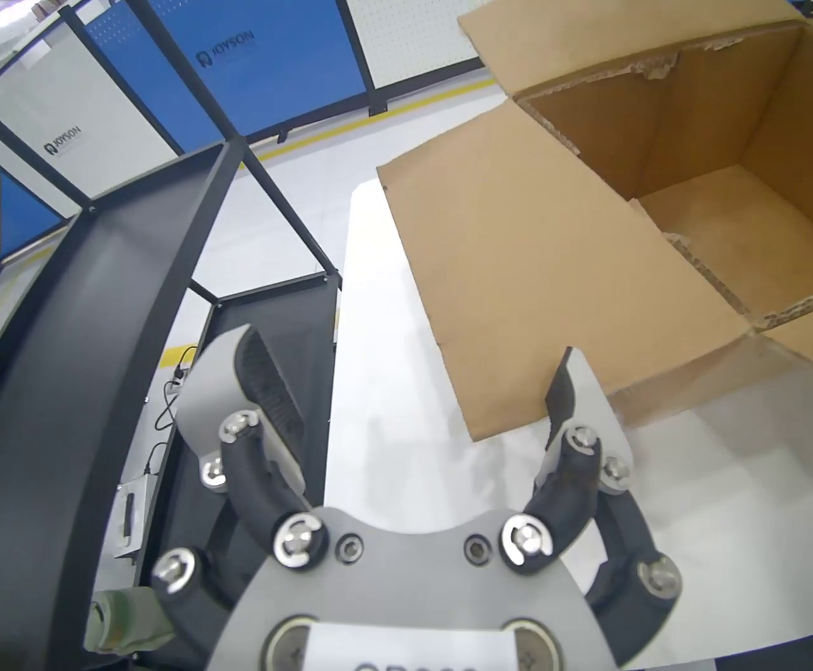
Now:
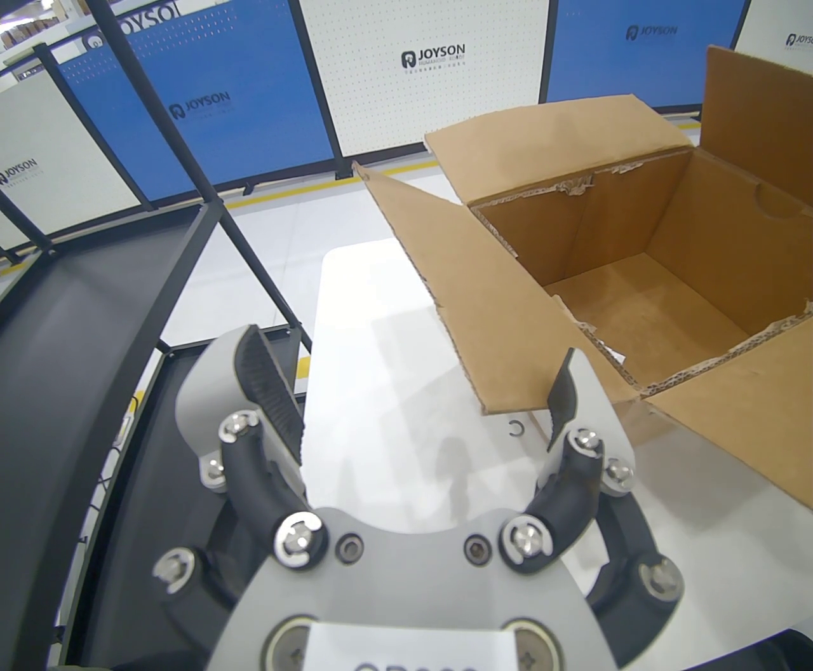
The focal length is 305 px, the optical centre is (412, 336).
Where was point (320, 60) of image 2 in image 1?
out of view
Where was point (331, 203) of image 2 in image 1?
[365, 143]
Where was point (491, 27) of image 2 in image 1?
out of view
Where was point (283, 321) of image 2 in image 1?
[320, 269]
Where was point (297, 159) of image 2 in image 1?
[328, 97]
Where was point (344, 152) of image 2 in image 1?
[377, 84]
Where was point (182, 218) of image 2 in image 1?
[206, 161]
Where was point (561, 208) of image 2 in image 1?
[638, 96]
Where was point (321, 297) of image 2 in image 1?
[350, 236]
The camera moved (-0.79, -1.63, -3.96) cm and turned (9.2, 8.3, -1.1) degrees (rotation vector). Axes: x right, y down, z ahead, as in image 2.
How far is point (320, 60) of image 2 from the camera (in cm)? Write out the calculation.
In image 1: out of view, so can't triangulate
Estimated depth ~ 173.4 cm
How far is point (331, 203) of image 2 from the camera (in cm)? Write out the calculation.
In image 1: (365, 143)
Lens distortion: small
Without the rotation = (365, 143) rotated by (-9.2, -8.3, 1.1) degrees = (327, 200)
Parallax in x = 327 - 331 = -4 px, too small to triangulate
Estimated depth ~ 200.3 cm
